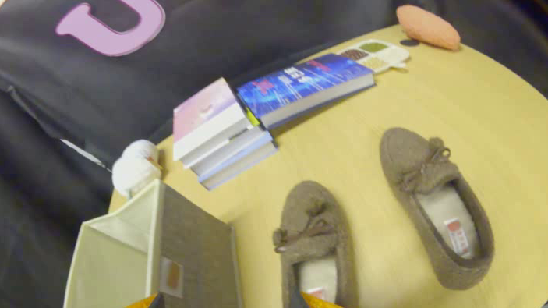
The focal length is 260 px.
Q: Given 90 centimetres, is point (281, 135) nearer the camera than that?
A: Yes
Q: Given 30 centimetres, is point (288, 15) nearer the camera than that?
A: No
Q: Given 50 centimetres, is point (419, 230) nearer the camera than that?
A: Yes
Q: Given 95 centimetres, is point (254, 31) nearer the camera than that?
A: Yes
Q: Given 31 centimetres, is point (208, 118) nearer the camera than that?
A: No
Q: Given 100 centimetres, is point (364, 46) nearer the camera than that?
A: Yes
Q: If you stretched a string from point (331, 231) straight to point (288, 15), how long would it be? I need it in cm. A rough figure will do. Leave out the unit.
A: 78
